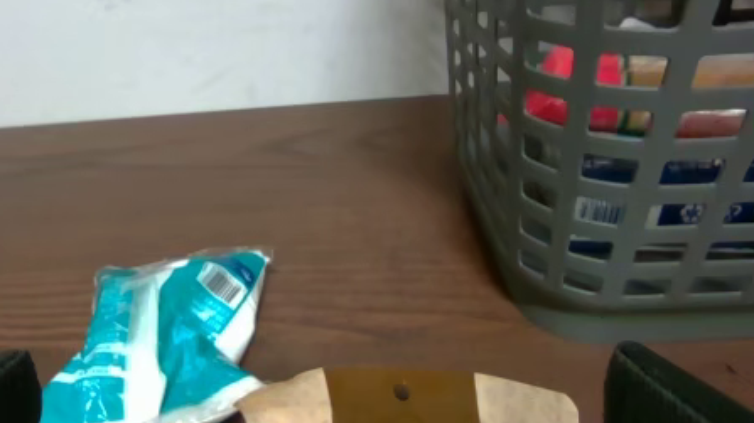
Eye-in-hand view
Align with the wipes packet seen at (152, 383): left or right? left
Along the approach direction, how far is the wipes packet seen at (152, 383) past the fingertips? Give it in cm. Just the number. 12.1
